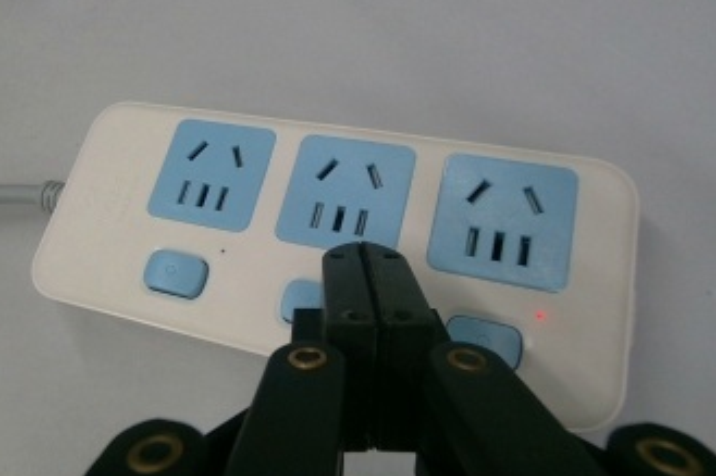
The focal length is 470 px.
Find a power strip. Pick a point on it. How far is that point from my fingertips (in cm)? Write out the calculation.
Where the fingertips would meet: at (347, 273), depth ≈ 11.2 cm
Power strip: at (214, 196), depth ≈ 14.1 cm
Forward = object depth - fingertip depth = 14.1 - 11.2 = 2.9 cm
Right of the fingertips ≈ -3.7 cm
Down from the fingertips ≈ -2.1 cm
Distance = √(forward² + right² + down²) = √(2.9² + (-3.7)² + (-2.1)²) = 5.1 cm
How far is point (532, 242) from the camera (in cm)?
11.8
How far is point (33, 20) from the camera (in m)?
0.227
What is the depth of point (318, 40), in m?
0.189
